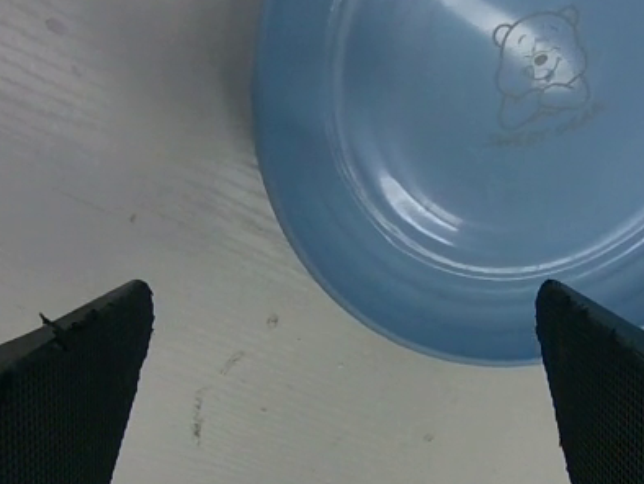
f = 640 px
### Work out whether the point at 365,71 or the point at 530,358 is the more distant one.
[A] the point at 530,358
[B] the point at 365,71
[A]

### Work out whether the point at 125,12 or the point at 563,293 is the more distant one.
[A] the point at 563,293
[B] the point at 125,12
[B]

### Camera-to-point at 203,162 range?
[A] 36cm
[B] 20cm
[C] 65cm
[B]

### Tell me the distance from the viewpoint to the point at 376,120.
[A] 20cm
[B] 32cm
[A]

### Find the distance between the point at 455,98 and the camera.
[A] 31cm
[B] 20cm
[B]

